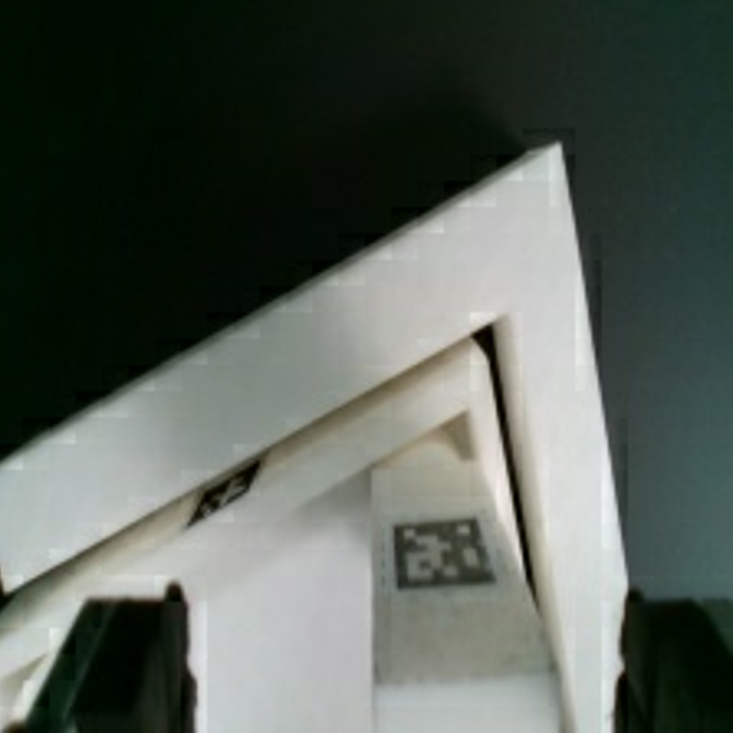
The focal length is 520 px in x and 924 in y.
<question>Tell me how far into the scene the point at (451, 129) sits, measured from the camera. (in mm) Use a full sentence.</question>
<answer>The camera sees the point at (451, 129) at a depth of 166mm.</answer>
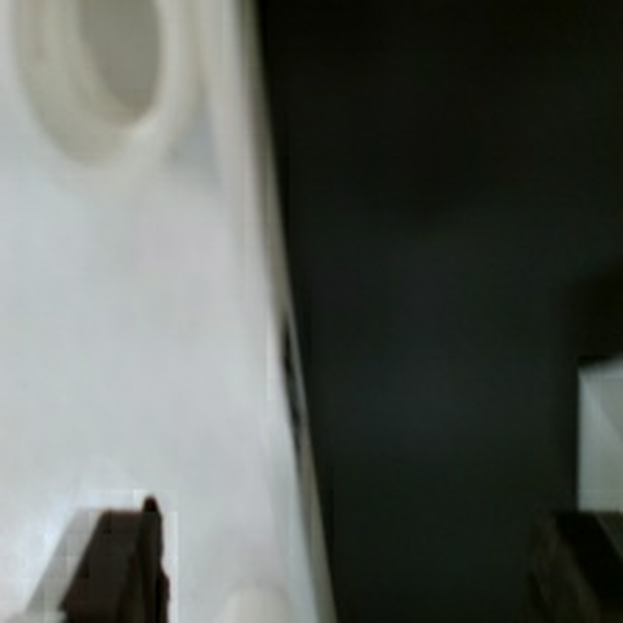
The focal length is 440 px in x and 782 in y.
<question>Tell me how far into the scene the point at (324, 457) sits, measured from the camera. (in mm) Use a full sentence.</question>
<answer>The camera sees the point at (324, 457) at a depth of 133mm.</answer>
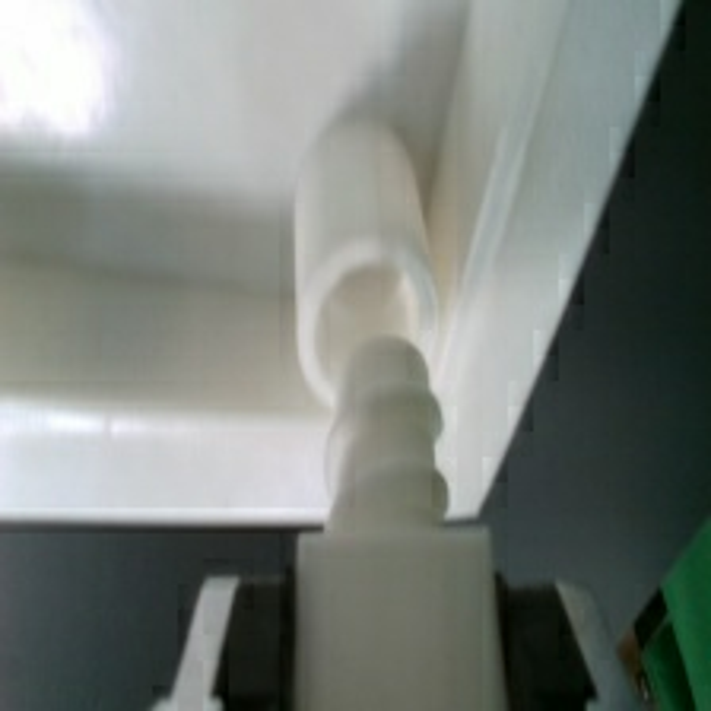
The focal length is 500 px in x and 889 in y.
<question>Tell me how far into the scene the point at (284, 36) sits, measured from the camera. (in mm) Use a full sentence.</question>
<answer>The camera sees the point at (284, 36) at a depth of 110mm.</answer>
